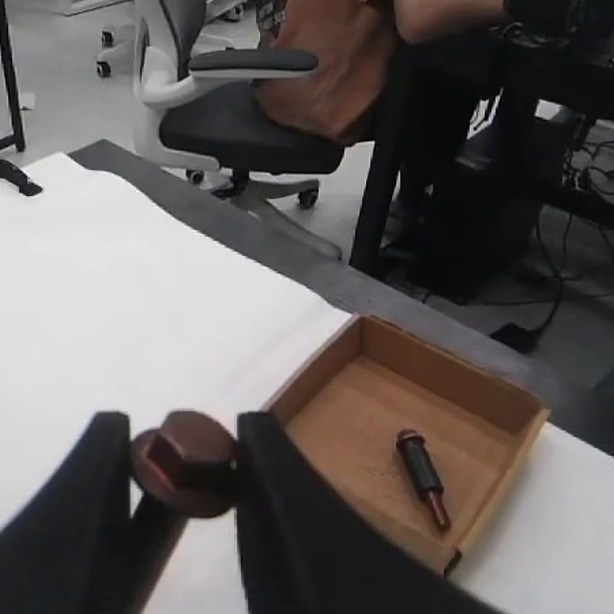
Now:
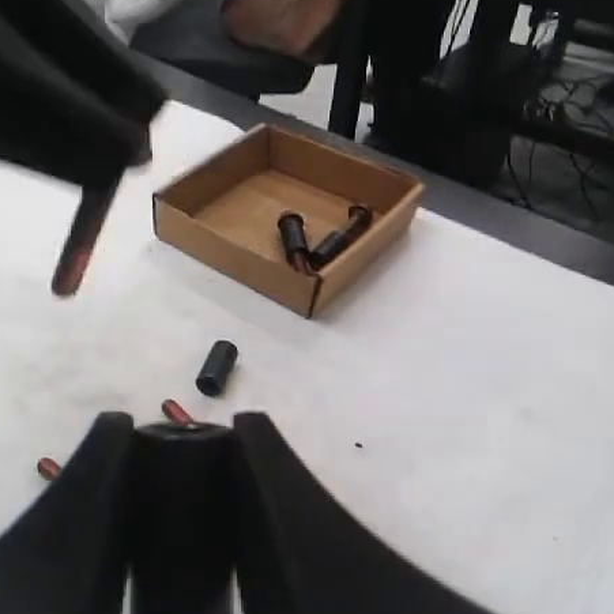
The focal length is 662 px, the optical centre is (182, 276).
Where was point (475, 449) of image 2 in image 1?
out of view
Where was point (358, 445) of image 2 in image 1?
out of view
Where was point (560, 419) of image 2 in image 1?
out of view
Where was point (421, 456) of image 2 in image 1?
out of view
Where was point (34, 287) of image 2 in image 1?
hidden
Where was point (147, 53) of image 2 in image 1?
[178, 133]
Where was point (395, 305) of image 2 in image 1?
[531, 564]
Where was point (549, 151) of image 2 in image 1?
[577, 222]
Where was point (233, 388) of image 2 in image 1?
out of view
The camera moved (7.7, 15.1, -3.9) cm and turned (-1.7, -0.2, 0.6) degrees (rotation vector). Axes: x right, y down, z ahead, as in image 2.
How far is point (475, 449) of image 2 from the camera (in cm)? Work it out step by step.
In image 1: out of view, so can't triangulate
Depth ≈ 38.5 cm
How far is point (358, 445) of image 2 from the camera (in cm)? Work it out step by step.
In image 1: out of view, so can't triangulate
Depth ≈ 38.4 cm
